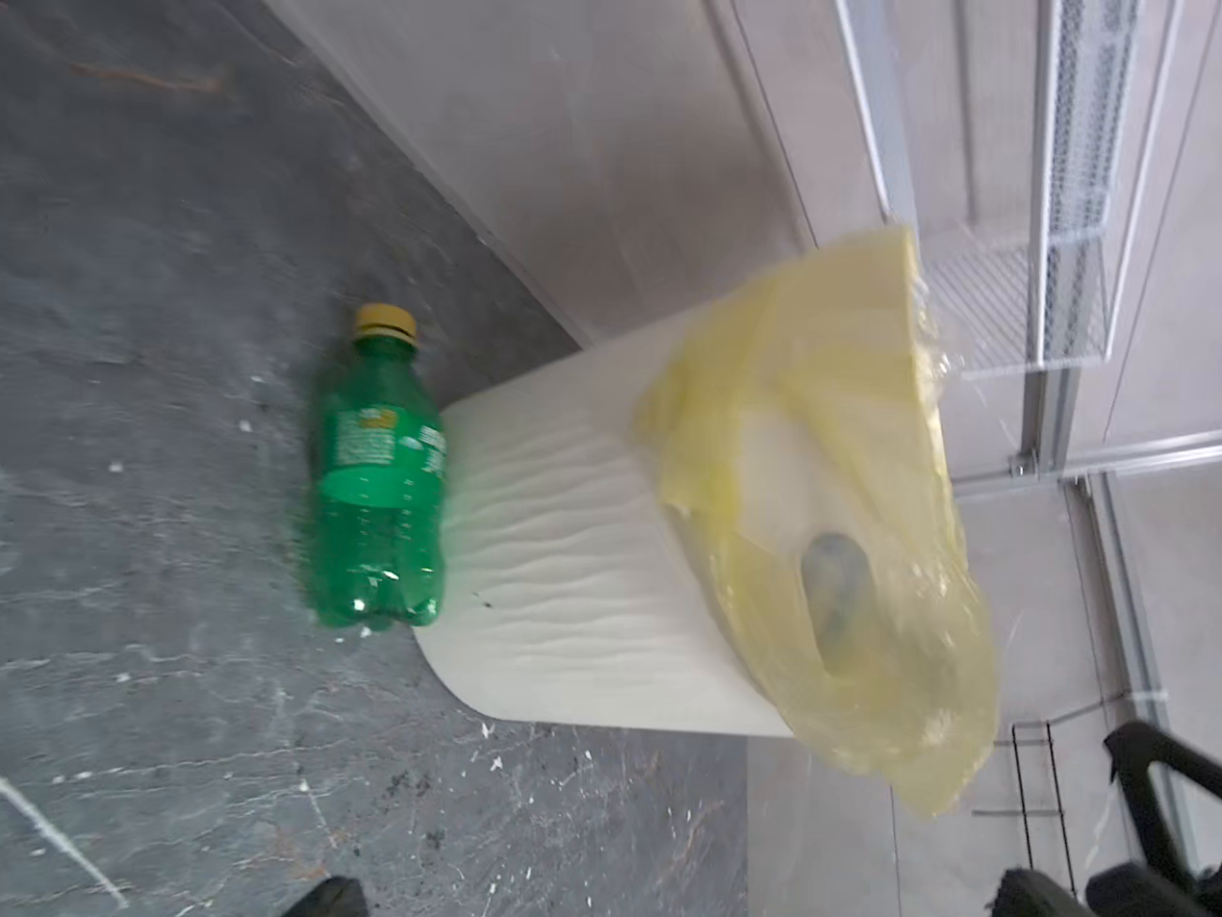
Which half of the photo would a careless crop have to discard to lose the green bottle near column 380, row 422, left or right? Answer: left
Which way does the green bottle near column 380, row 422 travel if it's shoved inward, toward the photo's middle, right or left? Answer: right
